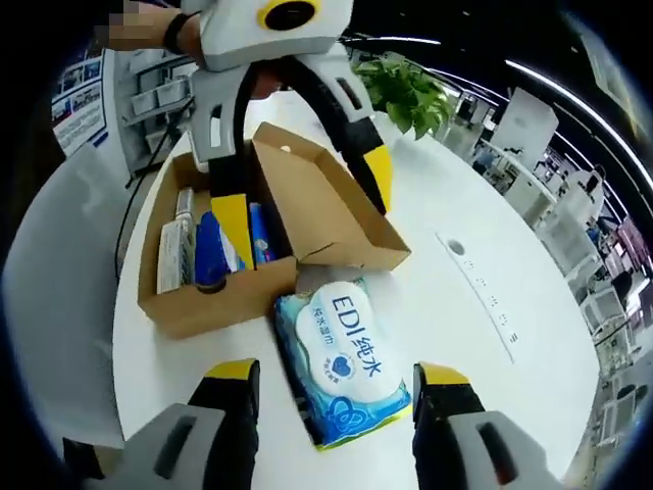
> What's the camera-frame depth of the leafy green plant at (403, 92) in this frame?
The camera is 43.0 centimeters from the leafy green plant at (403, 92).
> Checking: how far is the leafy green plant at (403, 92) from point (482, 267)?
49.5 centimeters or so.
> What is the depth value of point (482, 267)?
That's 36.4 centimeters.
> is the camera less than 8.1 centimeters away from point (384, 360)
no
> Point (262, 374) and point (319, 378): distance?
They're about 8.6 centimeters apart.
